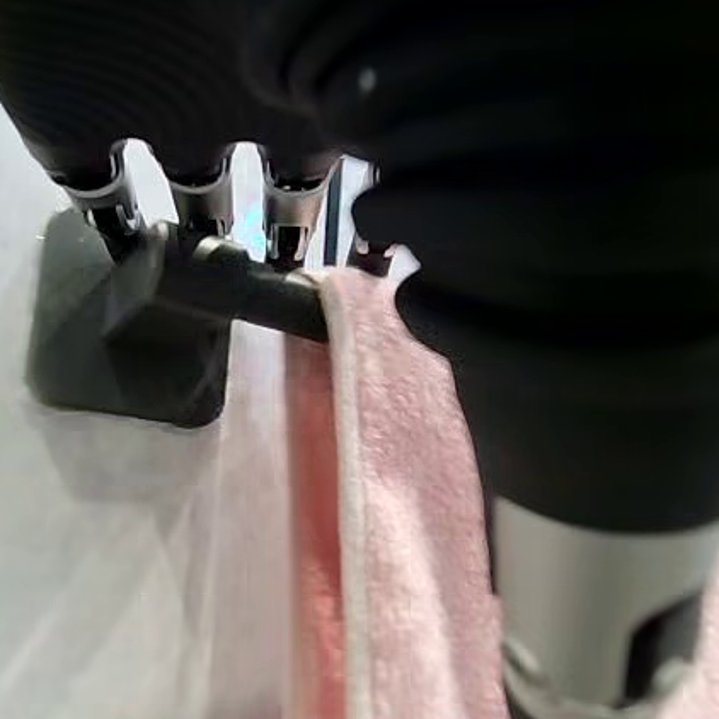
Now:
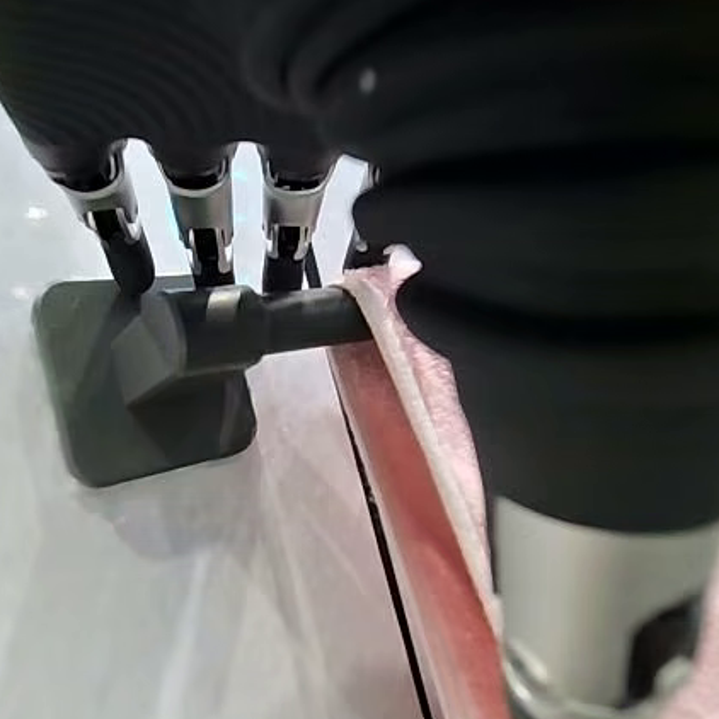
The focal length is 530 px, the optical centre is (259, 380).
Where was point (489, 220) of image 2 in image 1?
on the gripper
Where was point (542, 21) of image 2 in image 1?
on the gripper
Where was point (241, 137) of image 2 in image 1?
on the gripper
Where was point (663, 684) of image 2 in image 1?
on the gripper
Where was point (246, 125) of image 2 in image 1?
on the gripper
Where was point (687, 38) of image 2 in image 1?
on the gripper
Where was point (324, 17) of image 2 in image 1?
on the gripper
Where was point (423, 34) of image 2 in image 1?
on the gripper
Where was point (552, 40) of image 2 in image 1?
on the gripper
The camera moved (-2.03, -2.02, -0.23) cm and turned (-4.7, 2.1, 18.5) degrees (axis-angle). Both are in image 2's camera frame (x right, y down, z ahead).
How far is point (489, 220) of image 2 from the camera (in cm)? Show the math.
Same point in image 1: it moves with the camera, so can't triangulate
Estimated depth ≈ 5.0 cm
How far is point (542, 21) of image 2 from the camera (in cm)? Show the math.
Same point in image 1: it moves with the camera, so can't triangulate
Estimated depth ≈ 3.9 cm
